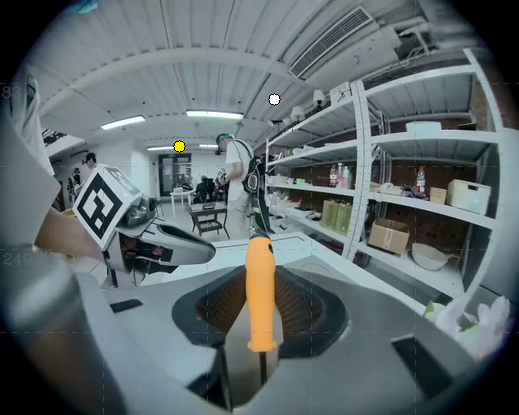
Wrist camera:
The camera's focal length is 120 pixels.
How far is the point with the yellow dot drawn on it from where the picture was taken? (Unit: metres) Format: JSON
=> {"answer_m": 4.13}
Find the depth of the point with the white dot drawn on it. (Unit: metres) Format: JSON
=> {"answer_m": 2.12}
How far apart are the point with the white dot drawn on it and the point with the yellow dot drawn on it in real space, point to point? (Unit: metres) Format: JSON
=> {"answer_m": 4.13}
